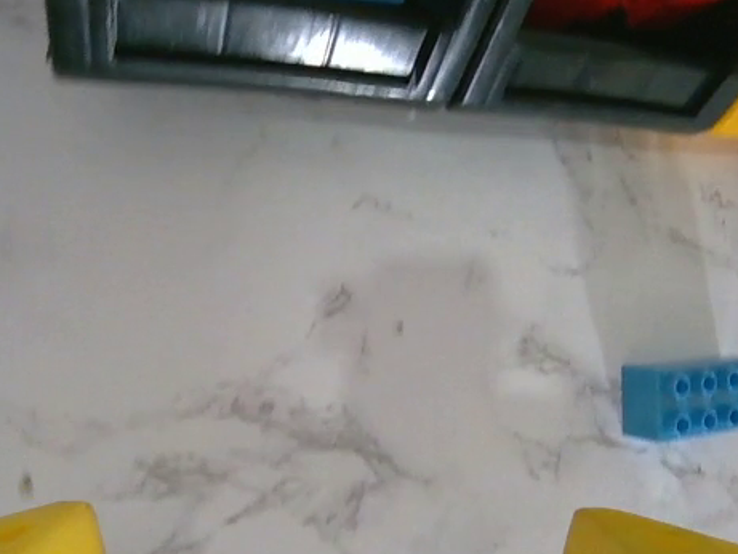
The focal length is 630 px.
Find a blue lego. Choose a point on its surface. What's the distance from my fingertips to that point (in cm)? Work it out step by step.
Where the fingertips would meet: pixel (333, 538), depth: about 9.5 cm
Blue lego: pixel (698, 397), depth: about 26.2 cm
Forward = object depth - fingertip depth = 26.2 - 9.5 = 16.7 cm
Right of the fingertips: about 15.6 cm
Down from the fingertips: about -0.7 cm
Total distance = sqrt(forward^2 + right^2 + down^2) = sqrt(16.7^2 + 15.6^2 + (-0.7)^2) = 22.9 cm
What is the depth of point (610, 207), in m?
0.269
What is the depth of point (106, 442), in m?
0.197
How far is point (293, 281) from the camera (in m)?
0.218
